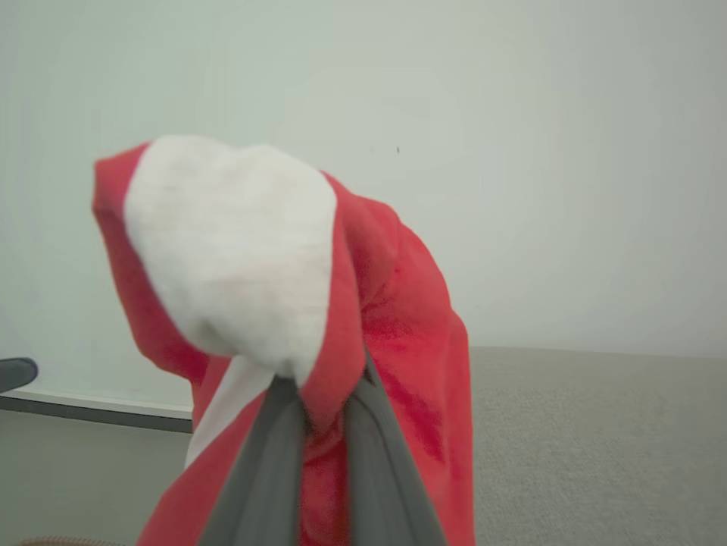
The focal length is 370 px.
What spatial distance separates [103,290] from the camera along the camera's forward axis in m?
0.678

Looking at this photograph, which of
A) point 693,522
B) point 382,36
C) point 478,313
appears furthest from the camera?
point 478,313

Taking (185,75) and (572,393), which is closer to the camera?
(572,393)

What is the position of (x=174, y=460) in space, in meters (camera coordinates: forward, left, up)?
(0.698, 0.392, -0.388)

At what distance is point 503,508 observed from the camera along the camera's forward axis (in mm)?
274

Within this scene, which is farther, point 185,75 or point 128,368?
point 128,368

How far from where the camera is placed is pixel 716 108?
541 mm

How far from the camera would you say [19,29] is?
0.546 metres

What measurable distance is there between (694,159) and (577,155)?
6.65 inches

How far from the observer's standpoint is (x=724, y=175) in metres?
0.567

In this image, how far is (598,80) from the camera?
54.1cm

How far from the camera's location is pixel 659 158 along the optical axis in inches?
22.28

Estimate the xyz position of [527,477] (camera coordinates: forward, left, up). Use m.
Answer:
(0.296, -0.134, -0.167)

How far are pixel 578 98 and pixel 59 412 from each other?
1.191m

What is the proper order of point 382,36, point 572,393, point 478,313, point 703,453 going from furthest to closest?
point 478,313, point 382,36, point 572,393, point 703,453

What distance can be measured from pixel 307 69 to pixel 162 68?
23.0 centimetres

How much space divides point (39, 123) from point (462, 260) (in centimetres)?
76.3

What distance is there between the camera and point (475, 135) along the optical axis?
0.571 m

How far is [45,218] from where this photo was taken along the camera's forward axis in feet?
2.103

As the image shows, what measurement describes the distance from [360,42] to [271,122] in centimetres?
17.0

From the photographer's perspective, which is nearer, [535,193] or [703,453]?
[703,453]

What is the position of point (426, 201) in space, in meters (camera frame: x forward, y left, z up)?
(0.602, -0.098, 0.113)

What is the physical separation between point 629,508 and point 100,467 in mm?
861
